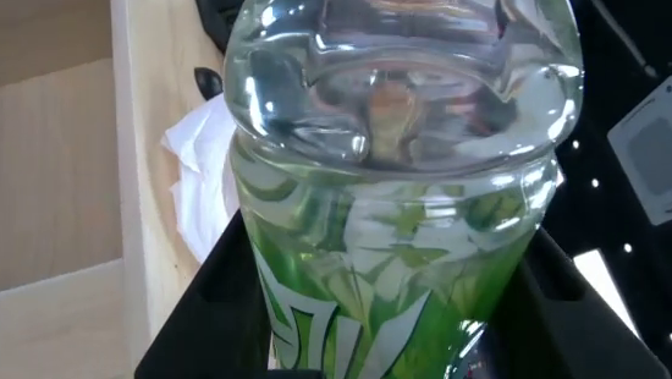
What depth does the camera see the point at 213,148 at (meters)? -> approximately 0.450 m
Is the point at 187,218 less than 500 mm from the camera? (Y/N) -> Y
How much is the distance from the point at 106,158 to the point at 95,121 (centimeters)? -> approximately 11.6 cm
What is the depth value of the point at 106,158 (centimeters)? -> approximately 106.0 cm
